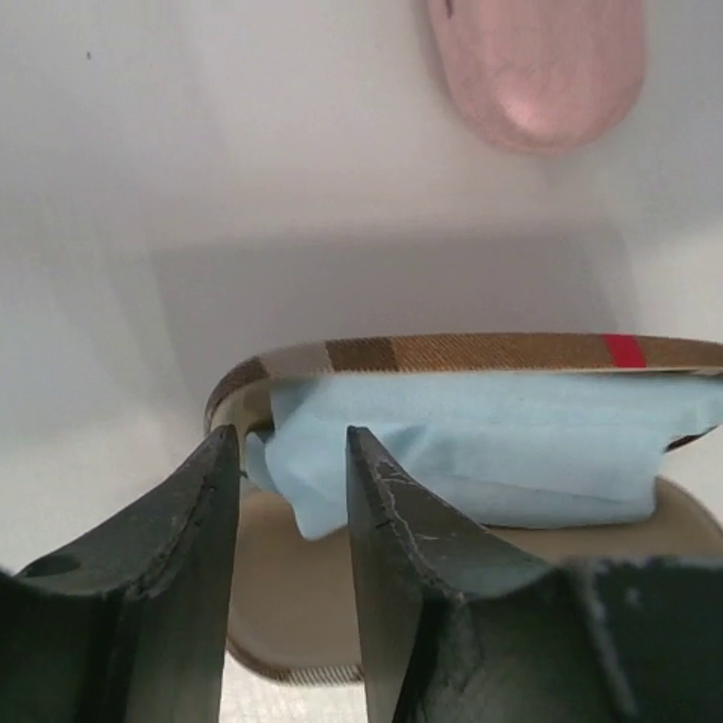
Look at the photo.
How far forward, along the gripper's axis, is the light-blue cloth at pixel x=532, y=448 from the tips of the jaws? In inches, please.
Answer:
0.9 in
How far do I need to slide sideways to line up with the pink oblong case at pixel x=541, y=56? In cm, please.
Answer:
7.1 cm to the right
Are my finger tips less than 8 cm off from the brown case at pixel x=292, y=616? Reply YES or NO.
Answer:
YES
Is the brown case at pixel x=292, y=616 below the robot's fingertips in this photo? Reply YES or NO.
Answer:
YES
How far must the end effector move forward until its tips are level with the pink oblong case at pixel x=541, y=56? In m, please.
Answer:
0.102 m
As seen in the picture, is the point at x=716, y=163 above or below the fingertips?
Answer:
above
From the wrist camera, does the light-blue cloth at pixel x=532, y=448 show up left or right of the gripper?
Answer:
right
